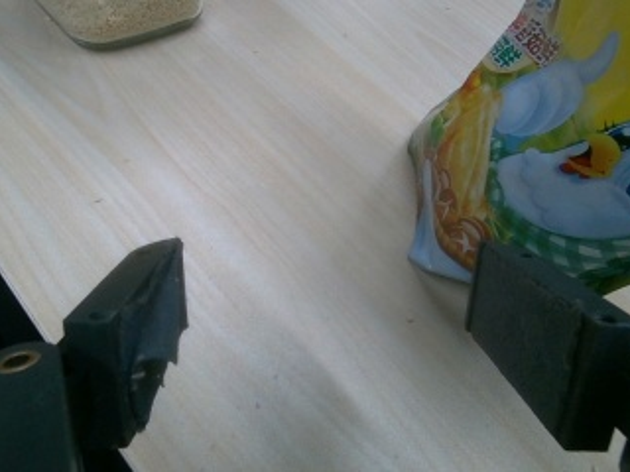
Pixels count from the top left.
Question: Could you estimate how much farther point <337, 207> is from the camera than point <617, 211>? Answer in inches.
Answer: The gap is 2.8 inches.

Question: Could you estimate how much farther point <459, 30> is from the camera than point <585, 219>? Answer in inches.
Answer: The gap is 6.6 inches.

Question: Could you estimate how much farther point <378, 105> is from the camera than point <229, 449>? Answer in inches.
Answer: The gap is 3.9 inches.

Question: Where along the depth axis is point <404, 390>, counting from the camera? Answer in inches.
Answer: Approximately 5.8 inches.

